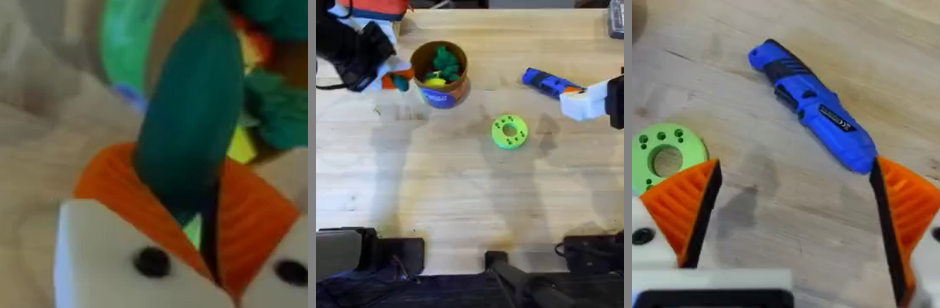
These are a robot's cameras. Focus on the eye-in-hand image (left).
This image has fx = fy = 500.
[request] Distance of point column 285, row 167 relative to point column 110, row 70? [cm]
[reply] approx. 26.1cm
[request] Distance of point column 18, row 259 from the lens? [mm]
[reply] approx. 344mm
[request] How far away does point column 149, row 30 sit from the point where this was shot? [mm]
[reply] approx. 237mm
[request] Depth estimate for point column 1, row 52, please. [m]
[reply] approx. 0.273m
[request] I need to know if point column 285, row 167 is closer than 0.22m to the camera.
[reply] no
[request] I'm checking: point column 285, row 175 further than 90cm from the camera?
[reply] no
